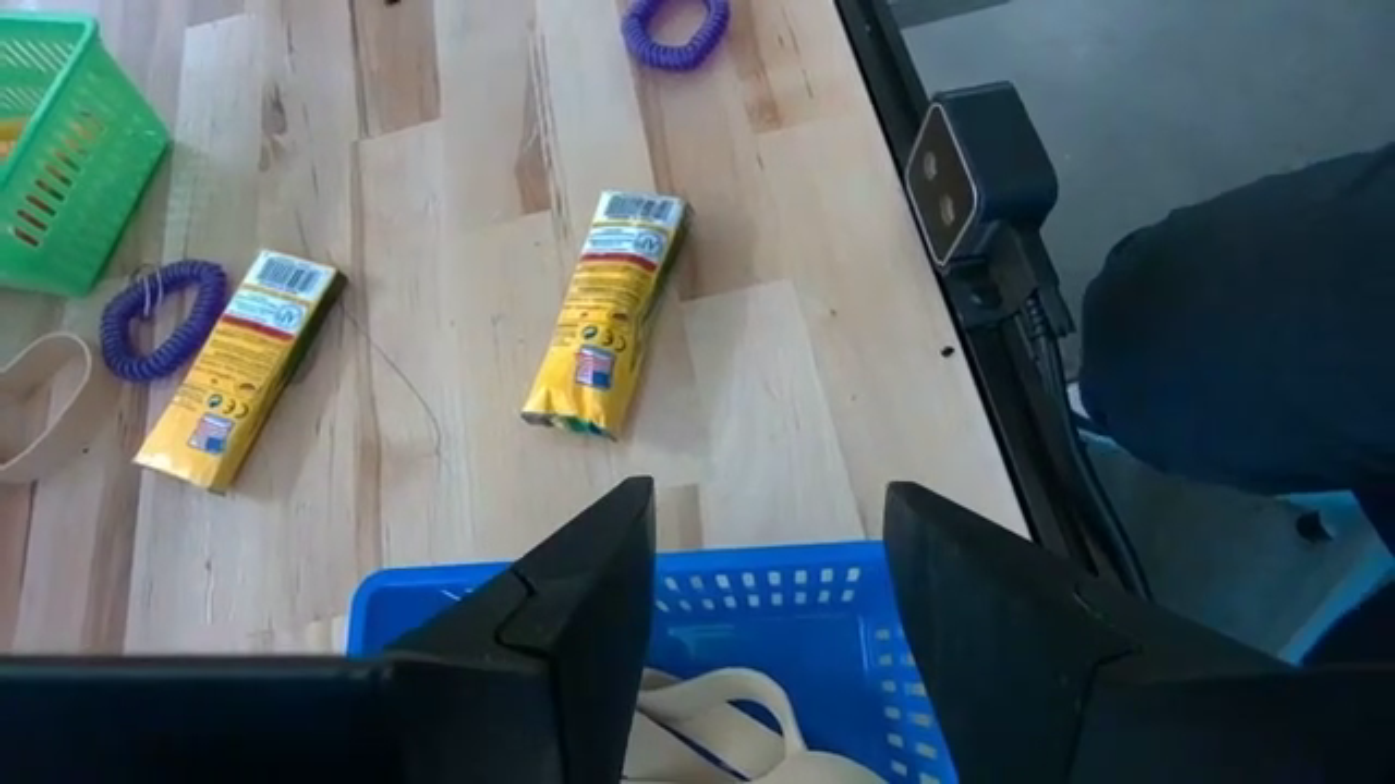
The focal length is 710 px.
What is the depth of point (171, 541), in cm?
26.2
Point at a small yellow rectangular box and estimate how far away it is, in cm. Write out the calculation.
Location: (197, 447)
Opposite edges: (179, 477), (303, 259)
Size in the image = sqrt((303 - 179)^2 + (477 - 259)^2) = 251 px
Actual size: about 9.4 cm
Depth = focal length * actual size / size in the image = 710 * 9.4 / 251 = 26.6 cm
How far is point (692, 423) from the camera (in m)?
0.253
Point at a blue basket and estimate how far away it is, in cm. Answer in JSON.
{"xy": [781, 610], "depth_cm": 21.9}
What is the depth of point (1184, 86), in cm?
115.1
